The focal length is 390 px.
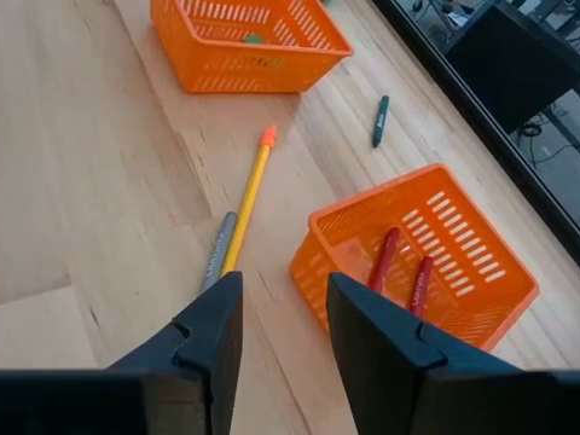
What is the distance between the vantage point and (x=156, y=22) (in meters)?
0.31

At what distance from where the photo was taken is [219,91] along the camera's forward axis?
312 millimetres

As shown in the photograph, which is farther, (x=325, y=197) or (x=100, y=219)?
(x=325, y=197)

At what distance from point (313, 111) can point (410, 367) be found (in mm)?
328

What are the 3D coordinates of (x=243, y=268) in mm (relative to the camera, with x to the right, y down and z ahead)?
(-30, 32, 245)

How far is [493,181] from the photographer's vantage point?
0.46 metres

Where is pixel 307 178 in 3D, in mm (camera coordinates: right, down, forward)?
(13, -31, 317)

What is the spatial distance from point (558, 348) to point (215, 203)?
322 mm

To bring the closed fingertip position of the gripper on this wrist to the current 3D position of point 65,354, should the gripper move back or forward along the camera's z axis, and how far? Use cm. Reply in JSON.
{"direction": "forward", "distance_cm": 6.4}

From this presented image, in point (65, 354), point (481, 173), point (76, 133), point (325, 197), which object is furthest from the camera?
point (481, 173)

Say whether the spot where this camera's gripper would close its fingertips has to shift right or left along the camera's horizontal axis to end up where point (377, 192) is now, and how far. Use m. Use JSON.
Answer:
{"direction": "right", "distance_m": 0.054}

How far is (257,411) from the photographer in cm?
20.5

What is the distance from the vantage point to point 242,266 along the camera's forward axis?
24.6 centimetres

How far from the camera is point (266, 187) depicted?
0.29 metres

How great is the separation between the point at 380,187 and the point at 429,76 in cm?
34.4

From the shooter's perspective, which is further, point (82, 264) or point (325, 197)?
point (325, 197)

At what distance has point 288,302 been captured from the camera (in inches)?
9.78

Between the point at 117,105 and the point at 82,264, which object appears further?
the point at 117,105

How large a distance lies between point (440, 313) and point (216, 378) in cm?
27.8

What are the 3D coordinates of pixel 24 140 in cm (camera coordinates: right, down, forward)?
(-15.6, -4.5, 21.7)

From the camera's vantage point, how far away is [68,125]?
9.31 inches

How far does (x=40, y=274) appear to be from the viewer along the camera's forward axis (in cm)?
18.6

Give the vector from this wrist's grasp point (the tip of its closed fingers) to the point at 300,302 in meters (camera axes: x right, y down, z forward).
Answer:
(0.006, 0.035, 0.143)

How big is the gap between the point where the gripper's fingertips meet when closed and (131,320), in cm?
12.5

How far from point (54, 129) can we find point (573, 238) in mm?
509

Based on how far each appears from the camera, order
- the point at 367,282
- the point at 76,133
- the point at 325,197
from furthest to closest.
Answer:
the point at 325,197 → the point at 367,282 → the point at 76,133

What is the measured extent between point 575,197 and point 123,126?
2.93 meters
